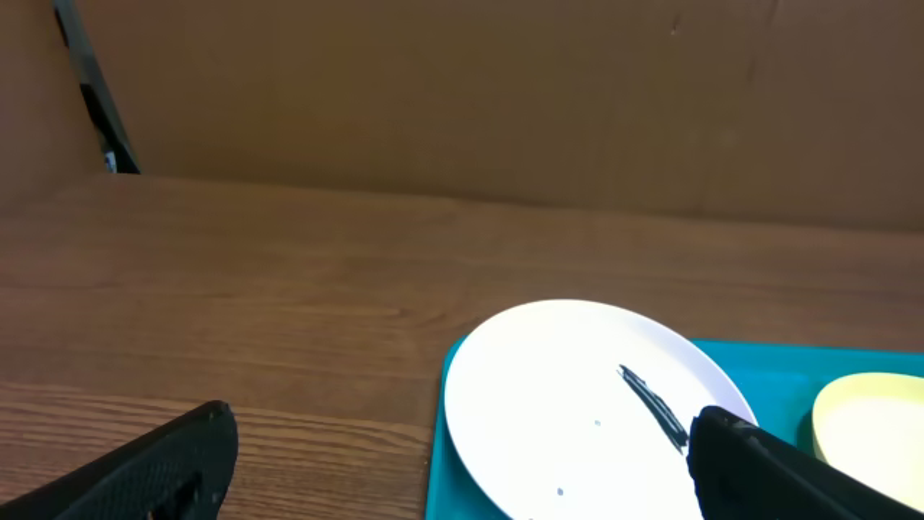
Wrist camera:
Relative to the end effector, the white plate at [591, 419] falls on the right.
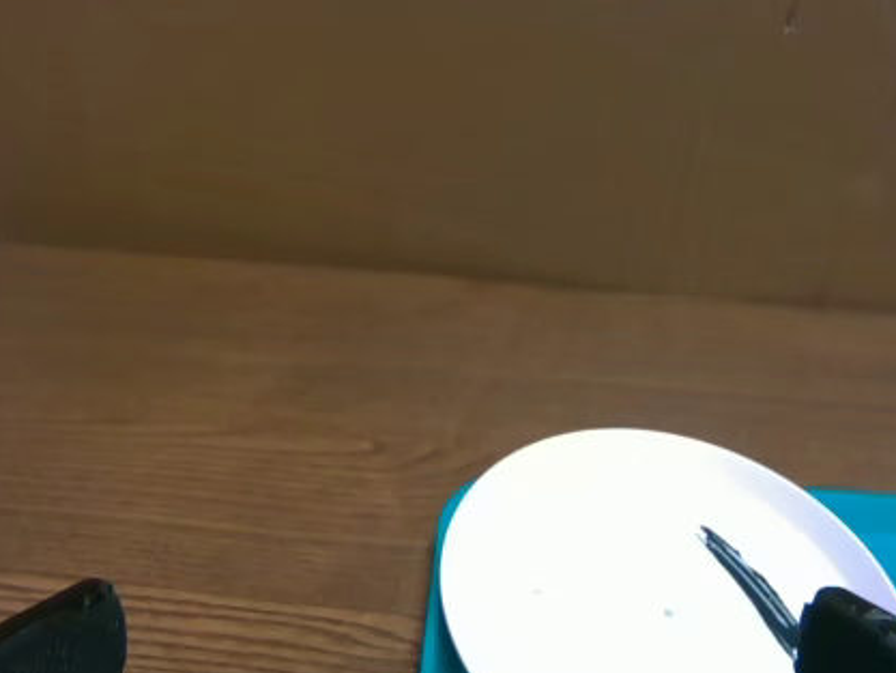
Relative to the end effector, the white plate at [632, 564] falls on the right.
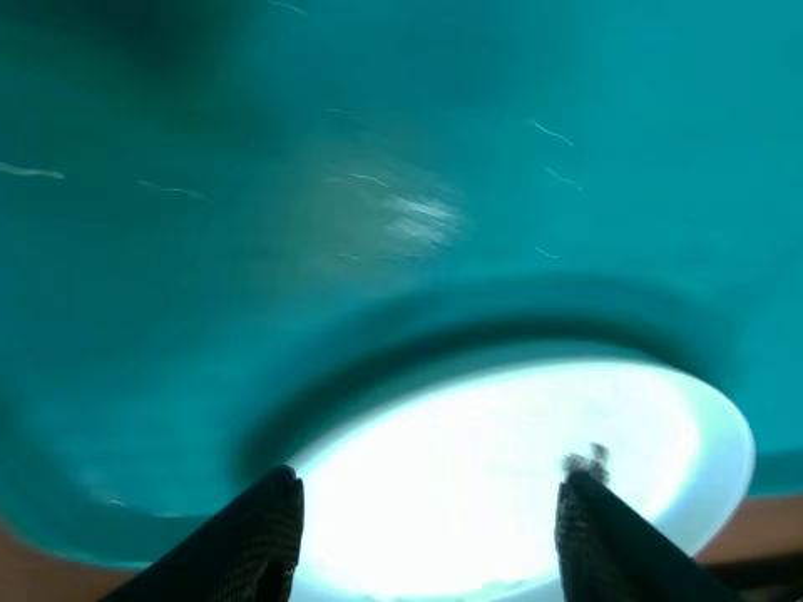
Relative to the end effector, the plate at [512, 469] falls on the right.
